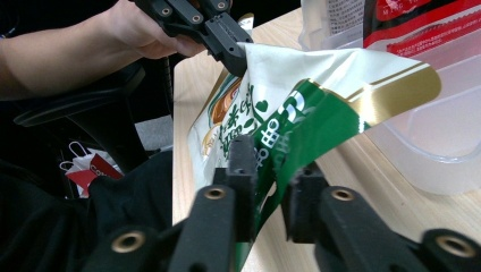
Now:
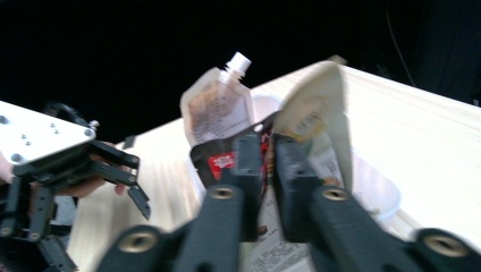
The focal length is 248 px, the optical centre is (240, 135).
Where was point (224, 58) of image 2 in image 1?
out of view
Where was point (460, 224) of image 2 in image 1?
out of view
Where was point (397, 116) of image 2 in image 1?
out of view
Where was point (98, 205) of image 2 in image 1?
[193, 101]
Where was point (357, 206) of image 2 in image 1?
on the gripper
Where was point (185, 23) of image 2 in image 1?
out of view
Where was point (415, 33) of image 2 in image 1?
out of view
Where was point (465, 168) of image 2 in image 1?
out of view
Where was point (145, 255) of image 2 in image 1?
on the gripper
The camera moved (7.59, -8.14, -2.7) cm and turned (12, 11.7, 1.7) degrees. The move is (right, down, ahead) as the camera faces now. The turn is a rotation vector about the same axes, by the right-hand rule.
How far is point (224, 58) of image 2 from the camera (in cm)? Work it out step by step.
In image 1: out of view, so can't triangulate
Depth by eye ≈ 107.7 cm
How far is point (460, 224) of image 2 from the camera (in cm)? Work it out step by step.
In image 1: out of view, so can't triangulate
Depth by eye ≈ 23.2 cm
